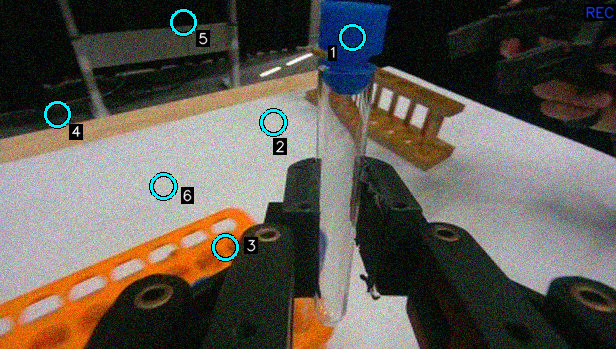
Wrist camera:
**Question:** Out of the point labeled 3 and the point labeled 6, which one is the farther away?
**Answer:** It would be the point labeled 6.

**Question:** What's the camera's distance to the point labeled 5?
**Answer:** It's about 196.5 centimetres away.

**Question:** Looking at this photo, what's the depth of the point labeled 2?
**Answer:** 46.5 centimetres or so.

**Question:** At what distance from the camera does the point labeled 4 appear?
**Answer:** Close to 158.9 centimetres.

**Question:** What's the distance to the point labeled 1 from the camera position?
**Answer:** The point labeled 1 sits about 6.2 centimetres away.

